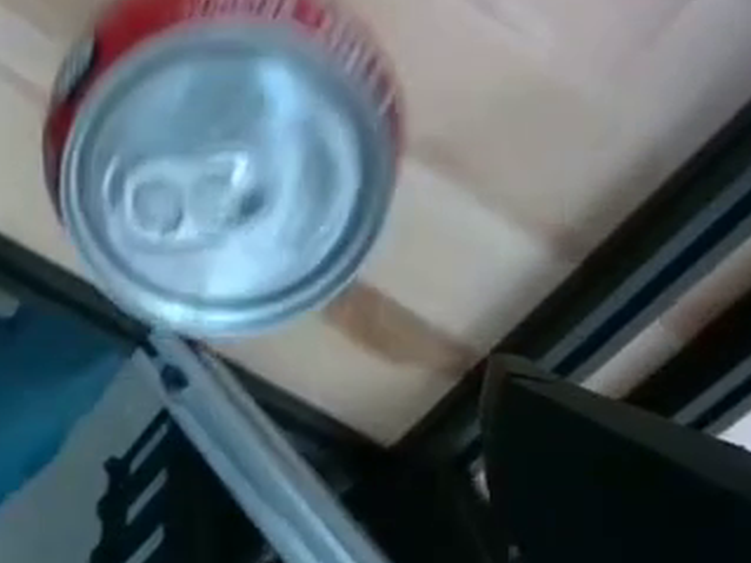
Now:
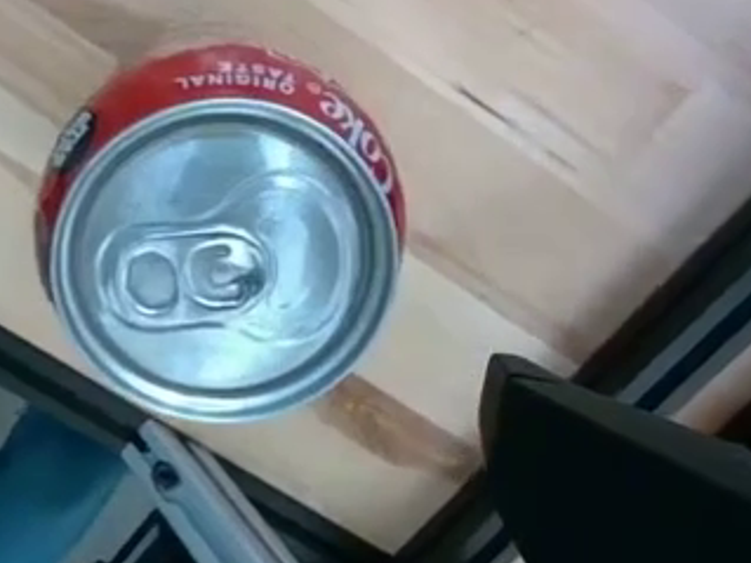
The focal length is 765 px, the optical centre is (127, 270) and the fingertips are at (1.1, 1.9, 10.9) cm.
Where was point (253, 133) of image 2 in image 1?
[253, 61]
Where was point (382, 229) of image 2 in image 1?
[377, 151]
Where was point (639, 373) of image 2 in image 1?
[633, 272]
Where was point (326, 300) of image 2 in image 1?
[323, 218]
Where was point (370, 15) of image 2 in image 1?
out of view
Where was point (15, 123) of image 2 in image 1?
[16, 37]
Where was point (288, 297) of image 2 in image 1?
[286, 217]
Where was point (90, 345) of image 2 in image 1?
[100, 264]
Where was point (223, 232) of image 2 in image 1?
[224, 158]
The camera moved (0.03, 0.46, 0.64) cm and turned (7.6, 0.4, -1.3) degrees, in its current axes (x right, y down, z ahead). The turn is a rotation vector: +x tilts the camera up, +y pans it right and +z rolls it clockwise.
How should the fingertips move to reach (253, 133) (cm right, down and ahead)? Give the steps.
In image 1: (253, 61)
Lens distortion: small
Without the rotation = (253, 61) rotated by (-7.6, -0.4, 1.3) degrees = (248, 170)
Parallax in y = 170 − 133 = 37 px
Pixels from centre = 170 − 270 = -100 px
Depth = (focal length × move down − pixels from centre × move ahead) ÷ parallax = (765 × 0.46 − (-100) × 0.64) ÷ 37 = (351.9 − (-64)) ÷ 37 = 415.9 ÷ 37 = 11.2 cm
Right of the camera = (x − centre x) × depth ÷ focal length = (253 − 127) × 11.2 ÷ 765 = 1.8 cm
Down from the camera = (y − centre y) × depth ÷ focal length = (133 − 270) × 11.2 ÷ 765 = -2.0 cm
Offset = (right, down, depth) − fingertips = (1.8, -2.0, 11.2) − (1.1, 1.9, 10.9) = (0.7, -3.9, 0.3) cm
If I closed now, would that point be between the fingertips? no
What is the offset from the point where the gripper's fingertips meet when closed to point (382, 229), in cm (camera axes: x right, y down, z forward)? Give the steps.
In image 1: (377, 151)
Lens distortion: small
Without the rotation = (377, 151) rotated by (-7.6, -0.4, 1.3) degrees = (370, 259)
Parallax in y = 259 − 229 = 30 px
Pixels from centre = 259 − 270 = -11 px
Depth = (focal length × move down − pixels from centre × move ahead) ÷ parallax = (765 × 0.46 − (-11) × 0.64) ÷ 30 = (351.9 − (-7.04)) ÷ 30 = 358.94 ÷ 30 = 12.0 cm
Right of the camera = (x − centre x) × depth ÷ focal length = (382 − 127) × 12.0 ÷ 765 = 4.0 cm
Down from the camera = (y − centre y) × depth ÷ focal length = (229 − 270) × 12.0 ÷ 765 = -0.6 cm
Offset = (right, down, depth) − fingertips = (4.0, -0.6, 12.0) − (1.1, 1.9, 10.9) = (2.9, -2.5, 1.1) cm
If I closed now, would that point be between the fingertips? no
